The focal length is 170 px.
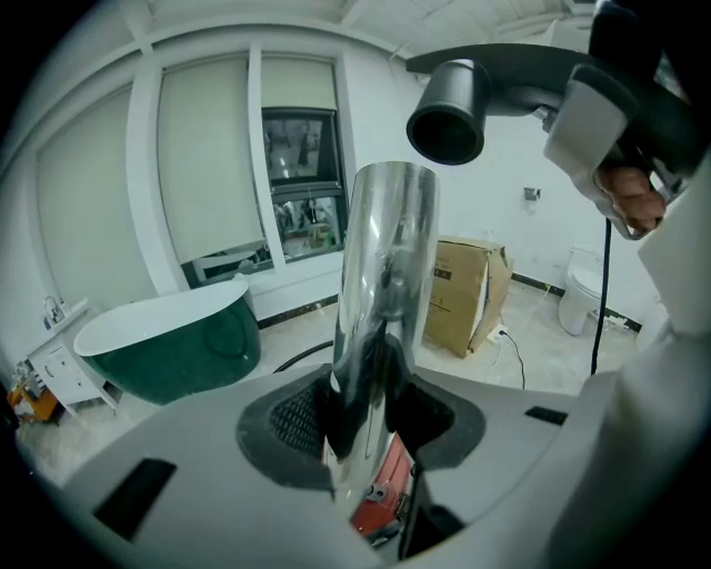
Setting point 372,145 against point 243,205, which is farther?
point 372,145

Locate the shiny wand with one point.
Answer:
(384, 256)

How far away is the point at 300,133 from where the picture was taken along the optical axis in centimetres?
120.2

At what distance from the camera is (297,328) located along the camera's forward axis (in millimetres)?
1317

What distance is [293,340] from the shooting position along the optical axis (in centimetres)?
119.0

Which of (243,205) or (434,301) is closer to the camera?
(434,301)

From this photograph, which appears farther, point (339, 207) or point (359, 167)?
point (339, 207)

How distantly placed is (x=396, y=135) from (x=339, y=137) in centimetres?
57.8

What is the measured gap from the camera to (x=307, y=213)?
1.509m

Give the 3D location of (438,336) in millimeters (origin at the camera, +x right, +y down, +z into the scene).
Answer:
(522, 358, 1011)

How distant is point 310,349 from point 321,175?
153.1 cm

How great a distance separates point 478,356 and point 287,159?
2.122m

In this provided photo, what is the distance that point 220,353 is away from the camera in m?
0.735

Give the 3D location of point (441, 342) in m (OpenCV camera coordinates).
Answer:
(0.548, 0.404, 1.007)

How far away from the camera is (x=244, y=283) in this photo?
3.213 feet

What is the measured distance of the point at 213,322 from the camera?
0.679 m

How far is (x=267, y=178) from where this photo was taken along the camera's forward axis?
1050 millimetres

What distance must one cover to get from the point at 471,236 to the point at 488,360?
186.5 centimetres
